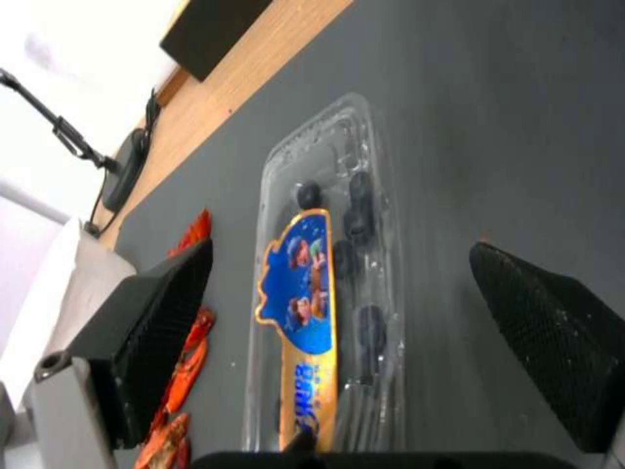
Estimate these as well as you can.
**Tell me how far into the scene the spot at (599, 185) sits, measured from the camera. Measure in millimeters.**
About 139 mm.

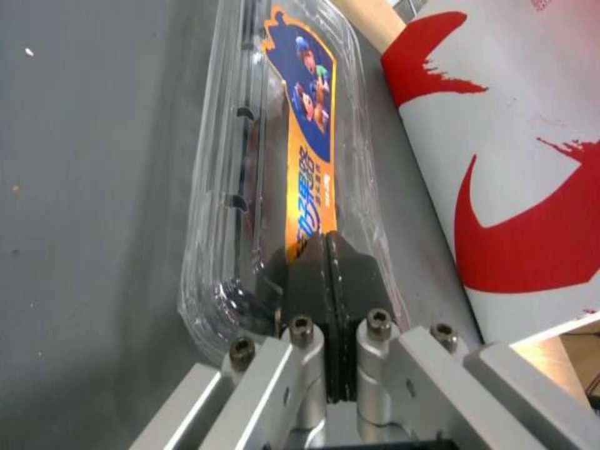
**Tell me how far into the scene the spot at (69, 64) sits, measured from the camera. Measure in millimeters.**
About 122 mm.

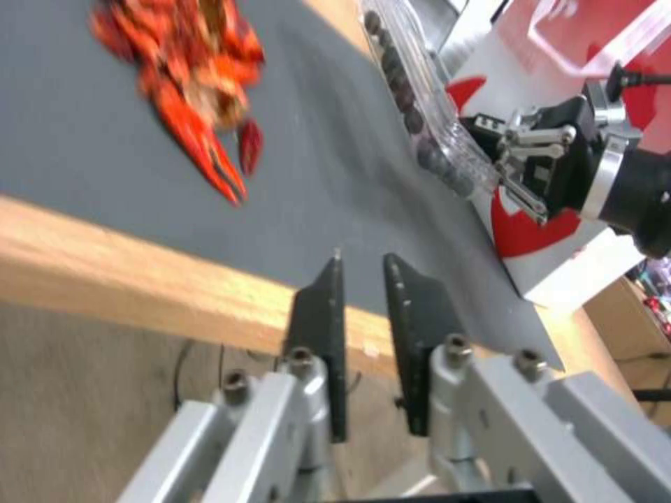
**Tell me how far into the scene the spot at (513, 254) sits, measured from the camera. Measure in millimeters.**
About 458 mm.

